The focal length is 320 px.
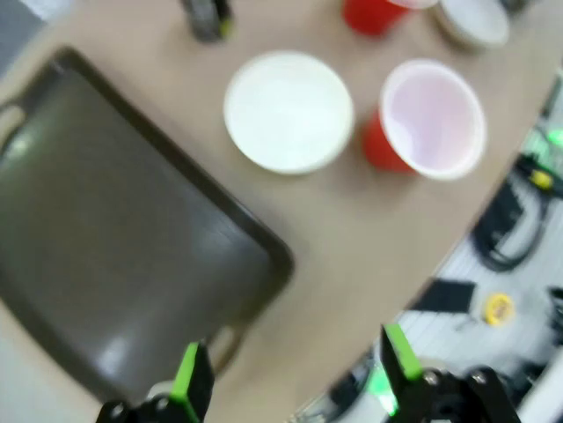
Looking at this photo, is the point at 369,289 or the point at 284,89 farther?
the point at 369,289

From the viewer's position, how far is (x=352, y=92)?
0.330 metres

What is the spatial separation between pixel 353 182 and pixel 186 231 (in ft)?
0.590

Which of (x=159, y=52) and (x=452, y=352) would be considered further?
(x=452, y=352)

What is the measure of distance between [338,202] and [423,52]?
0.226 meters

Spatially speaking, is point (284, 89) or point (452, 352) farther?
point (452, 352)

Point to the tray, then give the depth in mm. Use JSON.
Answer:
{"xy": [113, 255], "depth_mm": 304}

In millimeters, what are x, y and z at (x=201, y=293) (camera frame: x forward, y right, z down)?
(316, -82, 80)

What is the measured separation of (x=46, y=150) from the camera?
296mm

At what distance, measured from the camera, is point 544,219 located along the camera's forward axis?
0.516 metres

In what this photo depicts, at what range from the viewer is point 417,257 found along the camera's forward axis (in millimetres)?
339

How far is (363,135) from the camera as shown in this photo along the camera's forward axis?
12.81 inches

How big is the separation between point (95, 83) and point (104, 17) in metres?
0.102

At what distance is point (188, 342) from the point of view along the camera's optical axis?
0.314 m

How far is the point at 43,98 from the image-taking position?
0.296m

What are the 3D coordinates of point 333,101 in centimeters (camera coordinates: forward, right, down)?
(28.0, 4.9, -10.6)

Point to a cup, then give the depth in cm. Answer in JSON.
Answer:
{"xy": [432, 120], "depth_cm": 24.5}

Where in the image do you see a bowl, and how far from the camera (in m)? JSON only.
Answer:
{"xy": [289, 110], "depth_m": 0.284}

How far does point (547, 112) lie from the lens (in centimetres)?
50.7

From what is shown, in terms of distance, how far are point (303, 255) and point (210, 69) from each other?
224mm
